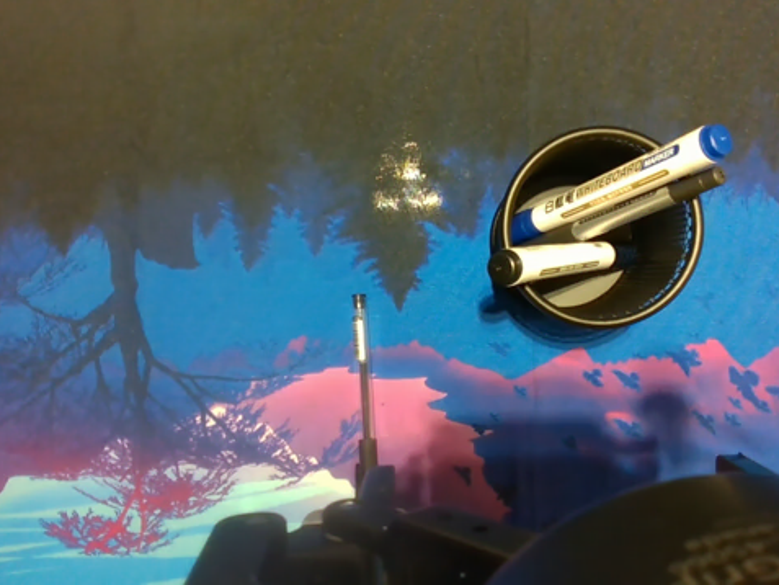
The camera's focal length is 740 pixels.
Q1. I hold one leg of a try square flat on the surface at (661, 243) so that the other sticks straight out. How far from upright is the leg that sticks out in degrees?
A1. 89 degrees

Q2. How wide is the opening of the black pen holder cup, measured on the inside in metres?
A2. 0.084 metres

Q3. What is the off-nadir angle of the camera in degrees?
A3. 3 degrees

